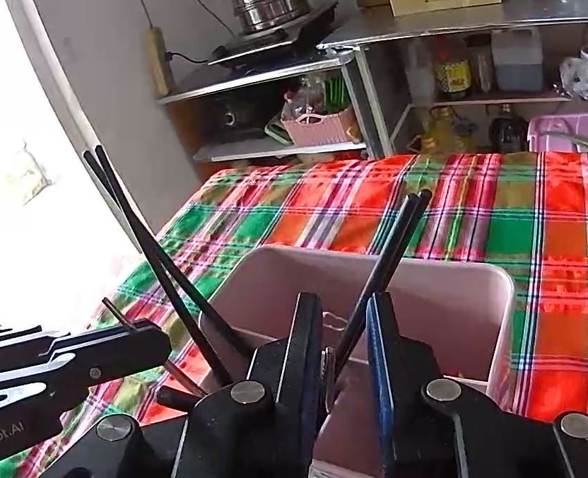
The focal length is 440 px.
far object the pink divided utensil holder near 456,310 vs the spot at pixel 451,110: The spot at pixel 451,110
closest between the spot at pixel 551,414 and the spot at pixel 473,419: The spot at pixel 473,419
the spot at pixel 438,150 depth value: 1354 mm
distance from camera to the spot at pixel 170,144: 1488 mm
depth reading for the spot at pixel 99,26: 1168 mm
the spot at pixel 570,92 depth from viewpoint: 1071 mm
